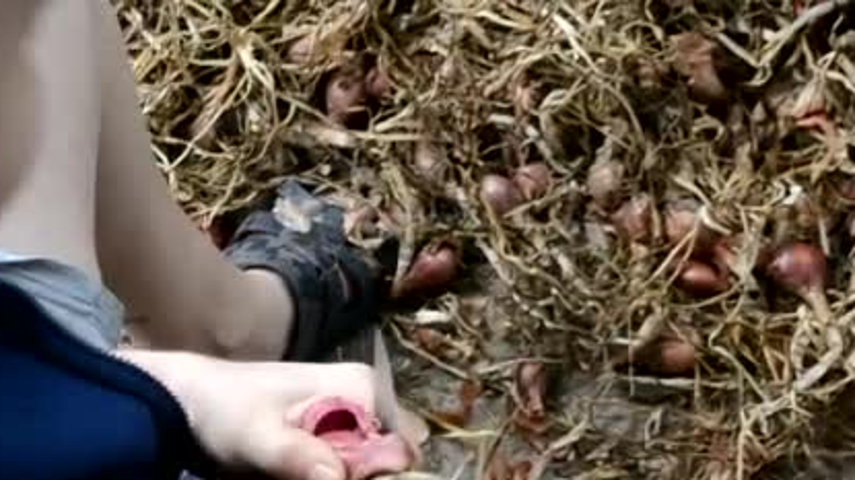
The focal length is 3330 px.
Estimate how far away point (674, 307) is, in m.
2.188
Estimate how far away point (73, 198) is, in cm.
182.7
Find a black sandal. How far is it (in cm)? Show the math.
Pixel: (312, 268)
Edges: (275, 202), (351, 336)
Size in pixels = √((351 - 275)² + (336 - 202)²) = 154 px
Physical size ≈ 10.2 cm
Depth = focal length · physical size / size in pixels = 3330 · 10.2 / 154 = 220.6 cm
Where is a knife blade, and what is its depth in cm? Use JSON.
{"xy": [390, 423], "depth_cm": 169.9}
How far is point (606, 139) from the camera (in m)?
2.252
